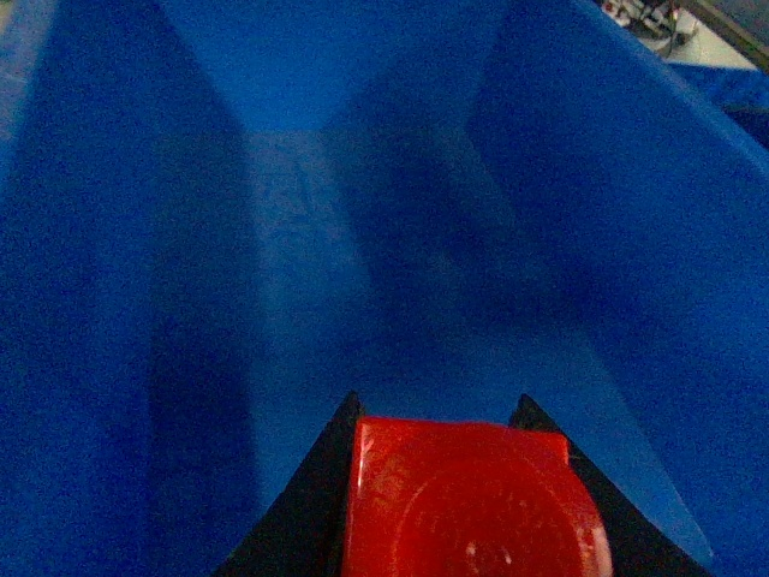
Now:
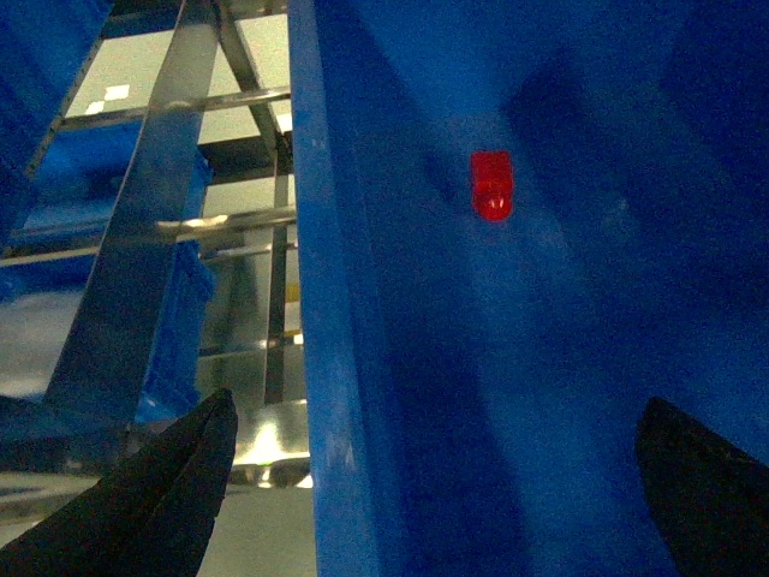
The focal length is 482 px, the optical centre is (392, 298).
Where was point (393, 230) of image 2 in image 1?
[183, 232]
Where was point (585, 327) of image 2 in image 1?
[370, 338]
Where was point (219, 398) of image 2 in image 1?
on the gripper
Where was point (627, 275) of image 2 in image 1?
[418, 291]
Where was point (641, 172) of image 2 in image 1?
[441, 200]
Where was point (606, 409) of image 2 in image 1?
hidden
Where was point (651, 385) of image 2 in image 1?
[427, 395]
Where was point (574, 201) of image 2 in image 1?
[377, 220]
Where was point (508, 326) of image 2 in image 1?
[291, 335]
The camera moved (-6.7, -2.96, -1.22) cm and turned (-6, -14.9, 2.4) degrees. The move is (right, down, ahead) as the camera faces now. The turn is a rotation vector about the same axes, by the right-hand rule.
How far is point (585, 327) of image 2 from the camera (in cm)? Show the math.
Same point in image 1: (370, 338)
Lens distortion: small
Corrected for the turn = (370, 338) rotated by (6, 14.9, -2.4) degrees = (498, 286)
Disparity in x = 498 − 585 = -87 px
Pixels from centre = 498 − 392 = 106 px
Depth = (focal length × move right − pixels from centre × move ahead) ÷ disparity = (482 × (-6.7) − 106 × (-1.22)) ÷ (-87) = (-3229.4 − (-129.32)) ÷ (-87) = -3100.08 ÷ (-87) = 35.6 cm
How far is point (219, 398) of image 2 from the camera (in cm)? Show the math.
Same point in image 1: it moves with the camera, so can't triangulate
Estimated depth ≈ 9.2 cm
